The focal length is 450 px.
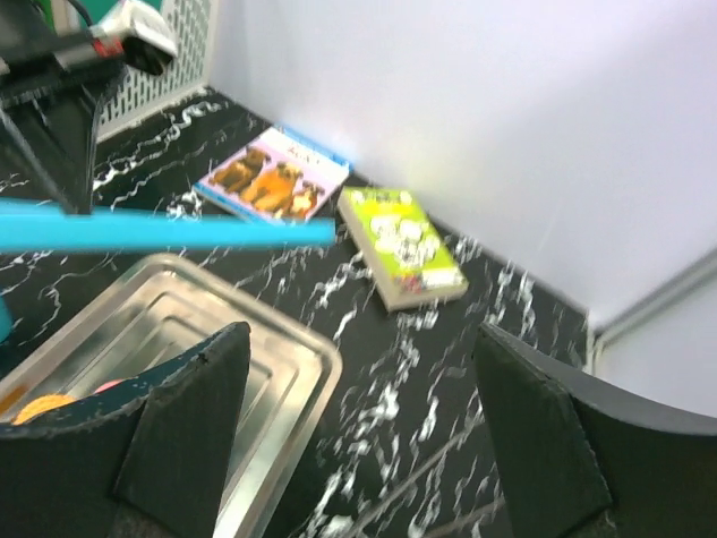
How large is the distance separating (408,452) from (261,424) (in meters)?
0.16

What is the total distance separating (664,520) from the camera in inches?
2.25

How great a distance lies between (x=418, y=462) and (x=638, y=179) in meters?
0.46

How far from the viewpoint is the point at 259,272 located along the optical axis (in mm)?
554

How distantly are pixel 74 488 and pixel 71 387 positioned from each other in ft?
1.35

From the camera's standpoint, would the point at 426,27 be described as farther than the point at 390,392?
Yes

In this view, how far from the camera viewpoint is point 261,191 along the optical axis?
2.071 ft

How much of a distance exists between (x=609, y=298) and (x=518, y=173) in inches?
10.48

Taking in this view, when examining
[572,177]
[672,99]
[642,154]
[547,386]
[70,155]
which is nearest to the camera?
[547,386]

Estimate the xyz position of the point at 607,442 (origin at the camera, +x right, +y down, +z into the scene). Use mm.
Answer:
(37, 26, 65)

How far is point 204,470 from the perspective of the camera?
108 millimetres

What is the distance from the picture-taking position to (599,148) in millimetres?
580

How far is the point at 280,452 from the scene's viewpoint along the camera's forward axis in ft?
1.40

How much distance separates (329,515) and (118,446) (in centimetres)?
39.3

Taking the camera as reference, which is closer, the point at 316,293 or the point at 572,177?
the point at 316,293

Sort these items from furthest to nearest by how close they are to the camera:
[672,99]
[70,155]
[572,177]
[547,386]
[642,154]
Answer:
[572,177] → [642,154] → [672,99] → [70,155] → [547,386]

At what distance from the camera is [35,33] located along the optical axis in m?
0.29

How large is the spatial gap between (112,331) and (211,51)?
19.45 inches

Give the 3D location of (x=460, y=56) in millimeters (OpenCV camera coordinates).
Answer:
(133, -278, 578)

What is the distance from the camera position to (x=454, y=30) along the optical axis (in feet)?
1.84

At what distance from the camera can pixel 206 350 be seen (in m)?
0.11

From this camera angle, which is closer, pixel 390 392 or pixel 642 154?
pixel 390 392

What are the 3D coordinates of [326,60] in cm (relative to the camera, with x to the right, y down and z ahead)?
(-4.7, -30.8, 65.5)
